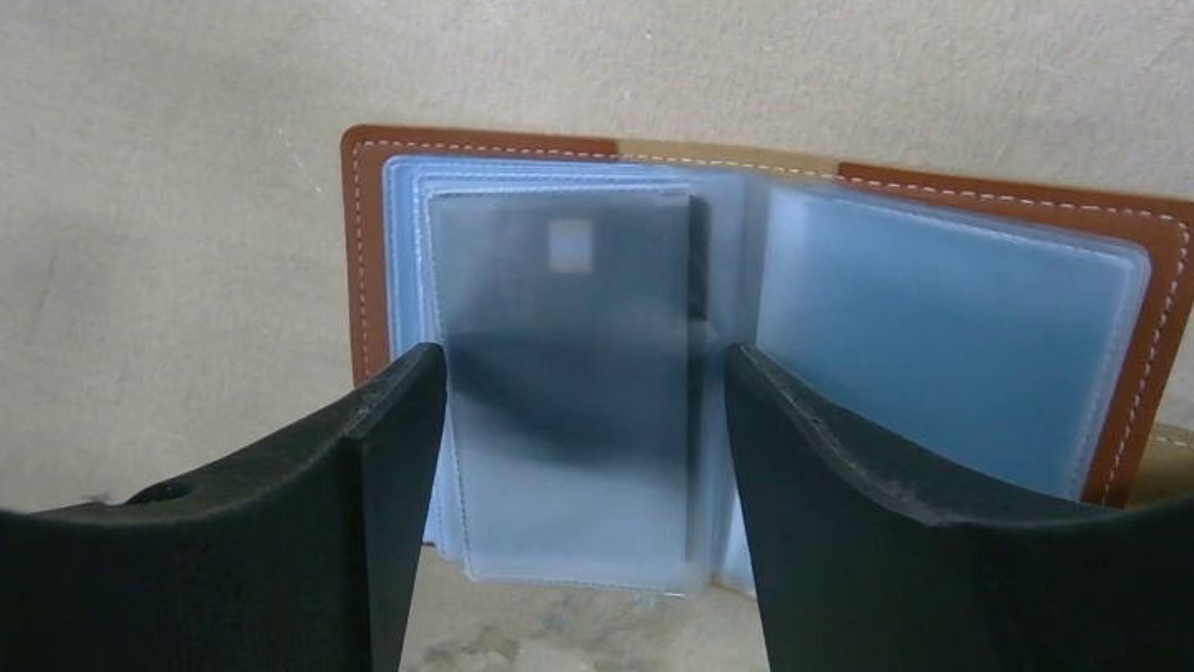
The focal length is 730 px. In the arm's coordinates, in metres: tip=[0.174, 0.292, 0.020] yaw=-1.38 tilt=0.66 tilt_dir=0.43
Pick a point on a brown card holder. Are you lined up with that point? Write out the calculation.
Brown card holder: at (1168, 223)
Where the gripper would land, going straight down: (584, 358)
Error right in the image ≈ 0.109 m
Error up in the image ≈ 0.030 m
Image right, in the arm's axes = (cos(yaw), sin(yaw)) = (cos(-1.38), sin(-1.38)) = (0.190, -0.982)
Image up, in the arm's axes = (-sin(yaw), cos(yaw)) = (0.982, 0.190)
Move = error right × image right + error up × image up = 0.109 × (0.190, -0.982) + 0.030 × (0.982, 0.190) = (0.050, -0.101) m
Target = tip + move = (0.174, 0.292) + (0.050, -0.101) = (0.224, 0.191) m
Distance to move = √(0.050² + (-0.101)²) = 0.113 m
Lined up (within 0.02 m)? 0.113 ≥ 0.02, so no
